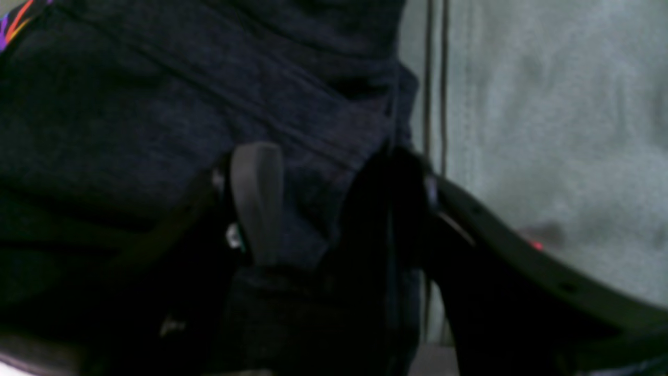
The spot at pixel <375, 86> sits 11.2cm from the camera.
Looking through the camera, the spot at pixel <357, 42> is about 11.2cm away.
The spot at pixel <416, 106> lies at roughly 12.9cm from the camera.
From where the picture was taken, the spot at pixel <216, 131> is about 11.8cm away.
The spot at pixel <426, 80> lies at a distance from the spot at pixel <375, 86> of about 3.1cm.
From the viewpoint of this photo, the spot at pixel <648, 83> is 12.0cm away.
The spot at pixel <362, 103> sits 11.2cm from the camera.
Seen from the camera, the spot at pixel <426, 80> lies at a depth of 12.8cm.
